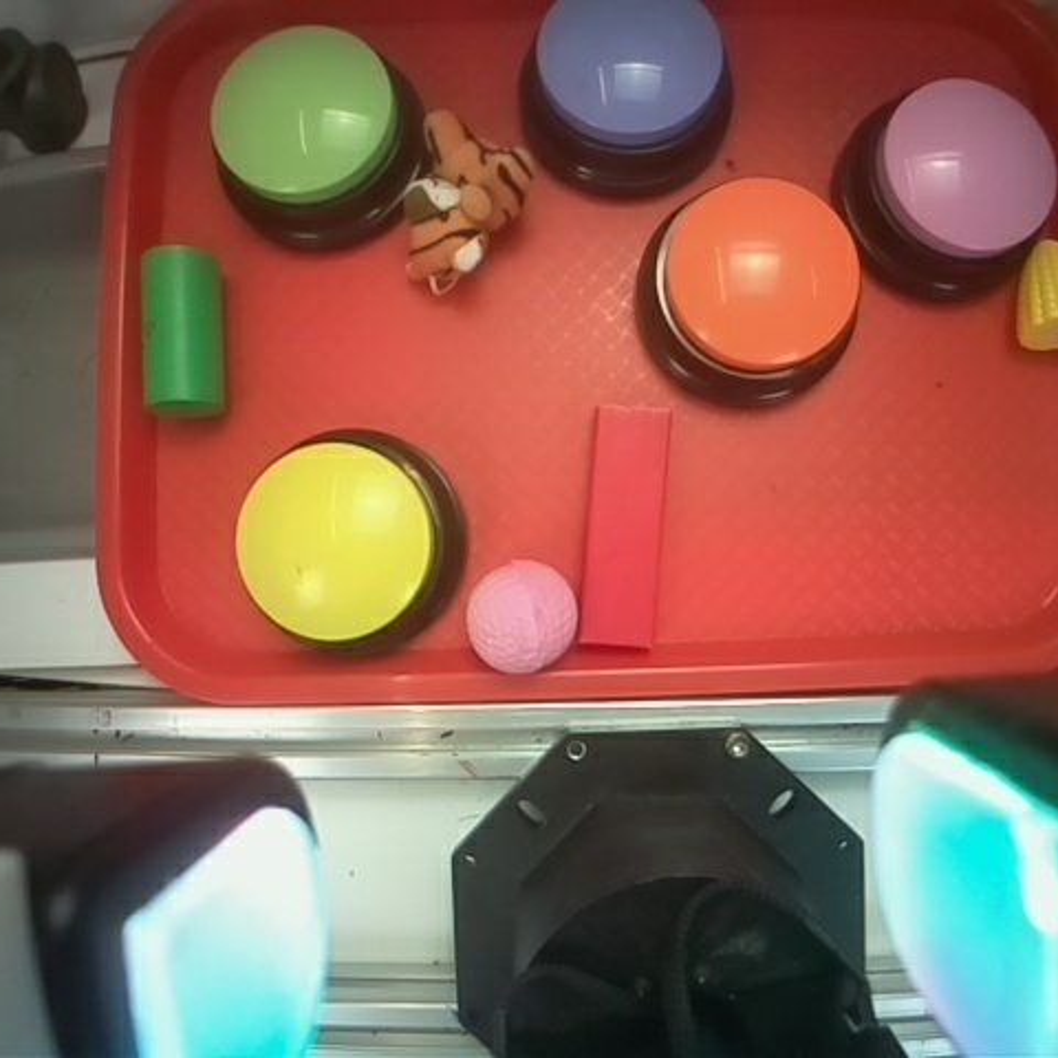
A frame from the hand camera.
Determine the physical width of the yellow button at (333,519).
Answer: 6.9 cm
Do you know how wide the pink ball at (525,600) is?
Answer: 3.8 cm
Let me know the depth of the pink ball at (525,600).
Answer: 25.0 cm
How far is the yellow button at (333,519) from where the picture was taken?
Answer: 24.8 cm
